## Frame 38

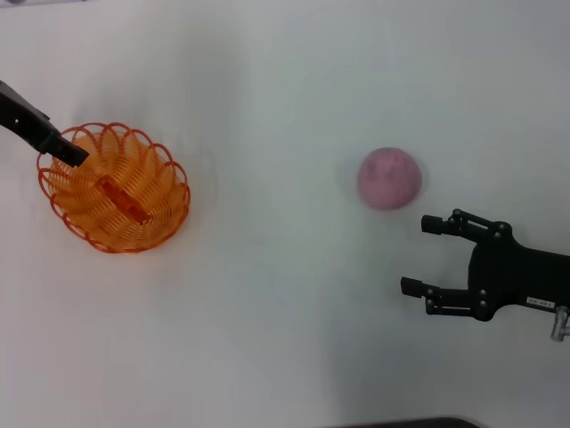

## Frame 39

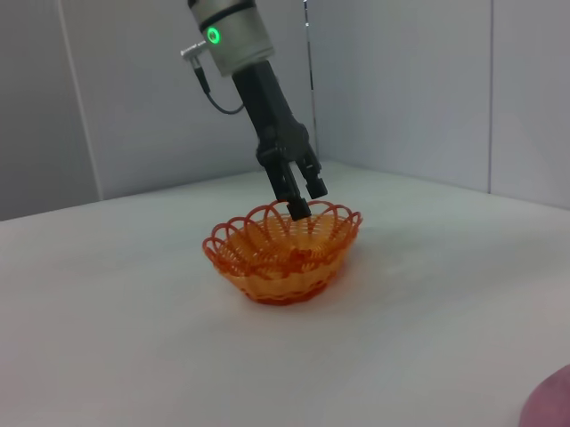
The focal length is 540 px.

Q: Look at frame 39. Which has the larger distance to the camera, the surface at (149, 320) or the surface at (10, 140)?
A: surface at (10, 140)
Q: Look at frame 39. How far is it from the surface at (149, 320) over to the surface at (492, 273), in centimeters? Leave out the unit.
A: 28.2
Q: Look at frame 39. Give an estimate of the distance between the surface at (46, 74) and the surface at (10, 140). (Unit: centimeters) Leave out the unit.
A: 13.6
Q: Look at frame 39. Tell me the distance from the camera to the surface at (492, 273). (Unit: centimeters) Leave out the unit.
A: 45.4
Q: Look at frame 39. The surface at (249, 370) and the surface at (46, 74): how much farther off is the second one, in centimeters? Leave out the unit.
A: 50.9
